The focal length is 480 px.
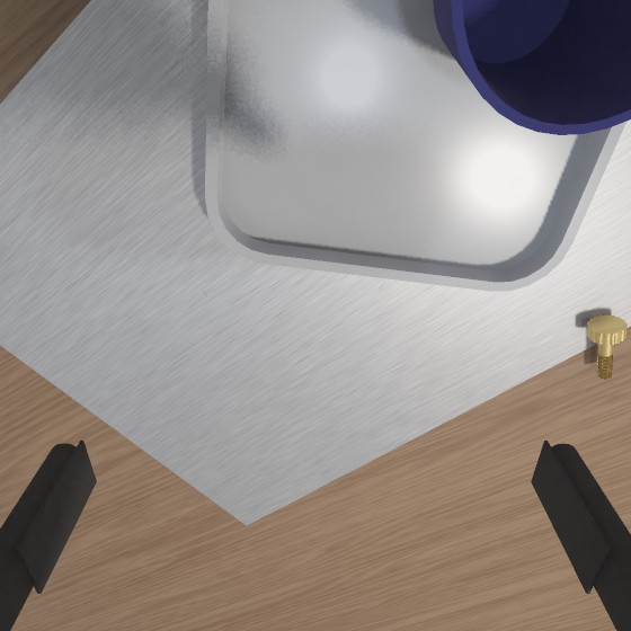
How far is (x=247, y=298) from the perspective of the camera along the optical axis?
0.268 meters

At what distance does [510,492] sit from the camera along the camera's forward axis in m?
0.358

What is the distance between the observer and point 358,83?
0.687ft

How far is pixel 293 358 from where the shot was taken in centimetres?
29.0

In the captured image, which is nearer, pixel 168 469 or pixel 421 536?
pixel 168 469

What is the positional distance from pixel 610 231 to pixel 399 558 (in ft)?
0.990

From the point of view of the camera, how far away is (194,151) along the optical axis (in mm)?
227

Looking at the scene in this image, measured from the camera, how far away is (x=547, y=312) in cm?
27.5

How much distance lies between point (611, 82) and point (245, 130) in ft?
0.472

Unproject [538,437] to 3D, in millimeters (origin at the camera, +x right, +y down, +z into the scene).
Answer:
(153, 84, 328)

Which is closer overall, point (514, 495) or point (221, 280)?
point (221, 280)

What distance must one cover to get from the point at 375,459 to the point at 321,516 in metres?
0.074

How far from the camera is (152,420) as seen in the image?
1.036 feet

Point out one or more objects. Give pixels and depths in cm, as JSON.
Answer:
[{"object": "tray", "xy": [380, 151], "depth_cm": 22.4}, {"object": "bolt", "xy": [605, 336], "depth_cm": 26.2}]

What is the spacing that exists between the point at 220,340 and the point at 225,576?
9.74 inches

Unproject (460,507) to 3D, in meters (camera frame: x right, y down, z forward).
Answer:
(0.111, 0.148, 0.366)

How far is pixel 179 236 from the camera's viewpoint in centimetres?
24.9

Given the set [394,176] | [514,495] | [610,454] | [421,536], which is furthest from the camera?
[421,536]
